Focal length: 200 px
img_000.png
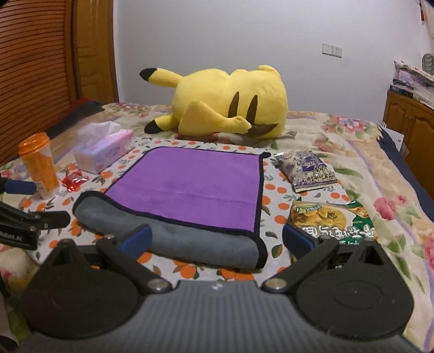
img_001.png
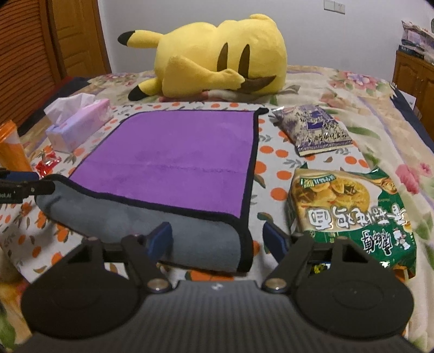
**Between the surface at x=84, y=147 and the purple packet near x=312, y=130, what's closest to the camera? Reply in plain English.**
When the surface at x=84, y=147 and the purple packet near x=312, y=130 are compared by distance to the camera, the closer is the purple packet near x=312, y=130.

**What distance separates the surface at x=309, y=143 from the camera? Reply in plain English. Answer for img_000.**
Along the camera's viewing axis, the surface at x=309, y=143 is 63.1 cm out.

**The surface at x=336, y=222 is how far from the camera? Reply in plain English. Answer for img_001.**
Looking through the camera, the surface at x=336, y=222 is about 15.0 cm away.

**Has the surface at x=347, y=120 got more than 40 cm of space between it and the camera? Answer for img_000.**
Yes

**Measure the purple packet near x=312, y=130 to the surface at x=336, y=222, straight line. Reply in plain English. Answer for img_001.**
Going straight from the purple packet near x=312, y=130 to the surface at x=336, y=222 covers 18.8 cm.

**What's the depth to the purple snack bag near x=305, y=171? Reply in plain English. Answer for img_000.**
Looking through the camera, the purple snack bag near x=305, y=171 is about 39.2 cm away.

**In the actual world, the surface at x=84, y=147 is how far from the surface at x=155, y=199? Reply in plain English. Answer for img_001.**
The surface at x=84, y=147 and the surface at x=155, y=199 sit about 25.3 cm from each other.

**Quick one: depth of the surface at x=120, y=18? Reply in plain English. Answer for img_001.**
The range from the camera to the surface at x=120, y=18 is 122.5 cm.

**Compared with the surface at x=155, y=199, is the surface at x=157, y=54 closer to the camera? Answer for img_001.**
No

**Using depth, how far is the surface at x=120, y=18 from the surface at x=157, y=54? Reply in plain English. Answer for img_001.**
Measured point to point, the surface at x=120, y=18 and the surface at x=157, y=54 are 150.1 cm apart.

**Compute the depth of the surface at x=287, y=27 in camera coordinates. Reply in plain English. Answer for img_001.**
The surface at x=287, y=27 appears at a camera distance of 110.5 cm.

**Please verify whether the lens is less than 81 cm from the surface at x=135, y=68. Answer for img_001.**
No

